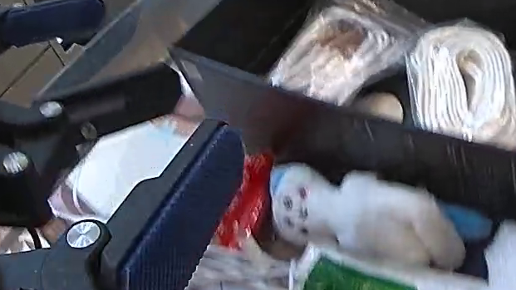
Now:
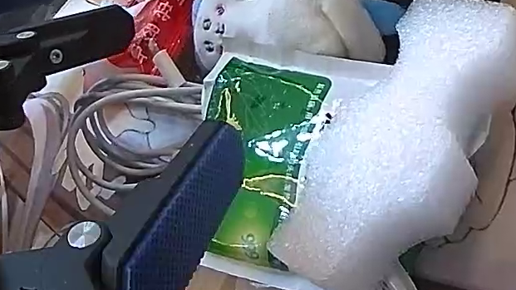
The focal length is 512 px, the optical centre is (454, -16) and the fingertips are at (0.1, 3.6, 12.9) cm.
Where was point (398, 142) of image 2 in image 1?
out of view
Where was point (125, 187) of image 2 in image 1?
out of view
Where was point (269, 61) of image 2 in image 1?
[357, 260]
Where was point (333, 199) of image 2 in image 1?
out of view
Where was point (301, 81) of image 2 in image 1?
[389, 288]
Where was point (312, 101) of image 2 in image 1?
out of view
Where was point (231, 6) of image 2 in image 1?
[314, 191]
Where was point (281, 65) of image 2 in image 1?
[368, 266]
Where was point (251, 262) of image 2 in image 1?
out of view
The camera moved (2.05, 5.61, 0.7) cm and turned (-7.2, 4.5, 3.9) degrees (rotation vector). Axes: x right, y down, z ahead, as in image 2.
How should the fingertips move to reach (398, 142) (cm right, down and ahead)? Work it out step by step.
In image 1: out of view, so can't triangulate
Depth ≈ 12.0 cm
Right of the camera = (x − centre x) × depth ÷ focal length = (398 − 454) × 12.0 ÷ 512 = -1.3 cm
Down from the camera = (y − centre y) × depth ÷ focal length = (142 − (-16)) × 12.0 ÷ 512 = 3.7 cm
From the fingertips = (right, down, depth) − fingertips = (-1.3, 3.7, 12.0) − (0.1, 3.6, 12.9) = (-1.4, 0.1, -0.9) cm
Is that point where the fingertips would close? yes
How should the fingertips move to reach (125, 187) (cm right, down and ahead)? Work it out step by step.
In image 1: out of view, so can't triangulate
Depth ≈ 16.6 cm
Right of the camera ≈ -13.6 cm
Down from the camera ≈ 8.3 cm
From the fingertips = (right, down, depth) − fingertips = (-13.6, 8.3, 16.6) − (0.1, 3.6, 12.9) = (-13.7, 4.7, 3.7) cm
Is that point where the fingertips would close? no
